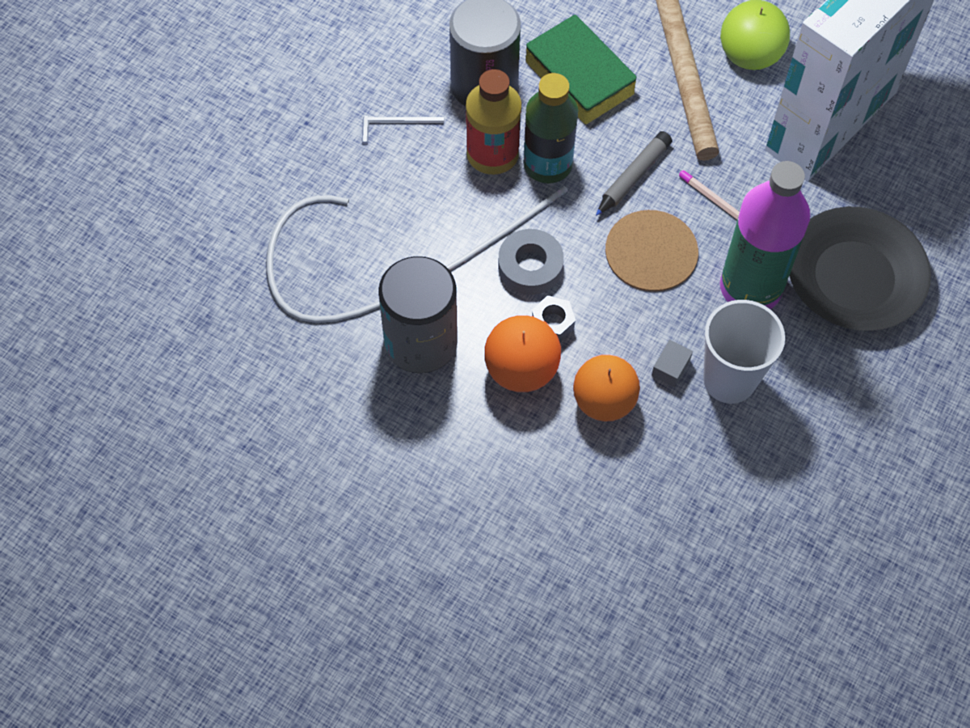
how wide the coaster is in m? Tell me briefly.
Best guess: 0.10 m.
How broad is the bottle at (493, 124) in m? Tell me briefly.
Approximately 0.05 m.
Using depth, how far is the coaster at (651, 250) from the bottle at (493, 124) in m? Answer in a sentence.
I get 0.21 m.
